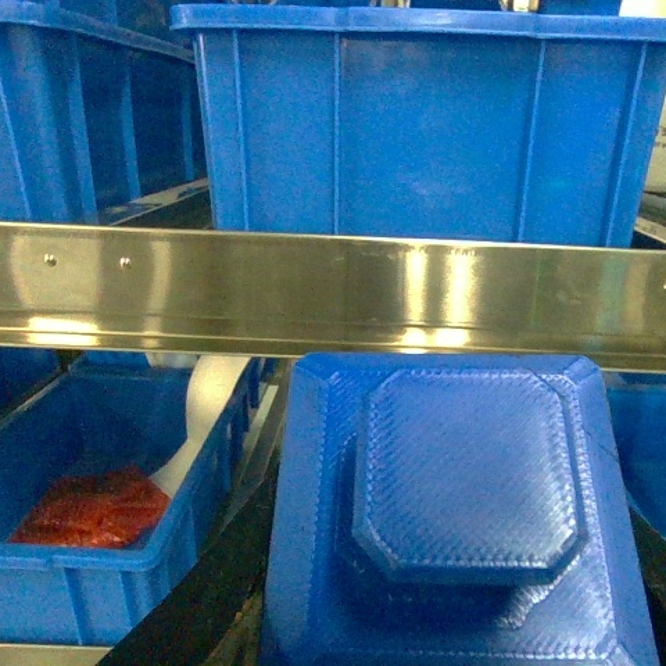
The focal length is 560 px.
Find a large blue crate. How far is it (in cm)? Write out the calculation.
Pixel: (357, 121)
Edge pixels: (203, 111), (653, 130)
Apparent size = √((653 − 203)² + (130 − 111)²) = 450 px
Real size ≈ 30.9 cm
Distance = focal length × real size ÷ apparent size = 560 × 30.9 ÷ 450 = 38.5 cm
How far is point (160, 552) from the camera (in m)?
0.631
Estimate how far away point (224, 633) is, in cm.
5.8
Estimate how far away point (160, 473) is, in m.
0.952
